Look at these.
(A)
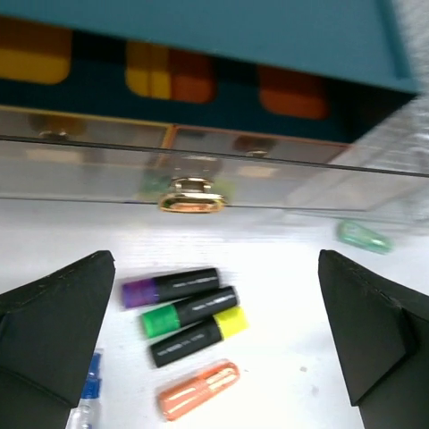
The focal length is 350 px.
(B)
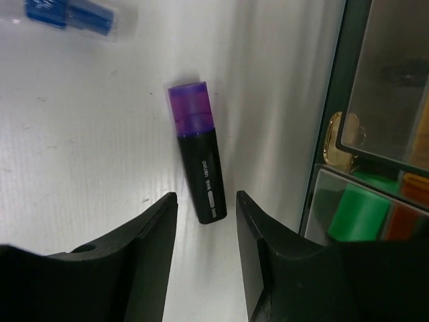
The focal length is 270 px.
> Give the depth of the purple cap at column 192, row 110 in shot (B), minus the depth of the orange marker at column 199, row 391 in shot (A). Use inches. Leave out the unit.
-6.8
